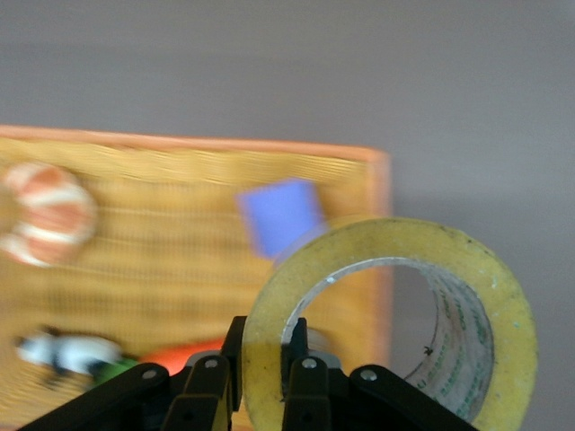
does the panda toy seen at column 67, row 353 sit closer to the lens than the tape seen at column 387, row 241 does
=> no
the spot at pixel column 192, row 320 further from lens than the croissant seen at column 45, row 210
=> yes
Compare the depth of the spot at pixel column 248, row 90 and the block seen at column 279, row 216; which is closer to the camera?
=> the block seen at column 279, row 216
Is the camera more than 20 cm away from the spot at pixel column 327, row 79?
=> yes
